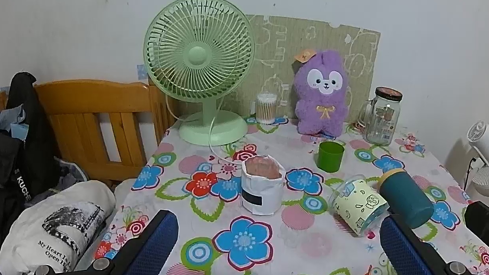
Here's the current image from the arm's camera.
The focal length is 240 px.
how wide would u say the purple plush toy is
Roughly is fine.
About 12 centimeters.
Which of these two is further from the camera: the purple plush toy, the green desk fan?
The purple plush toy.
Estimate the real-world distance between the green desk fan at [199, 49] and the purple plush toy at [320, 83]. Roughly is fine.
About 31 centimeters.
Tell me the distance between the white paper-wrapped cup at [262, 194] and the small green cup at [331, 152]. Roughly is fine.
About 18 centimeters.
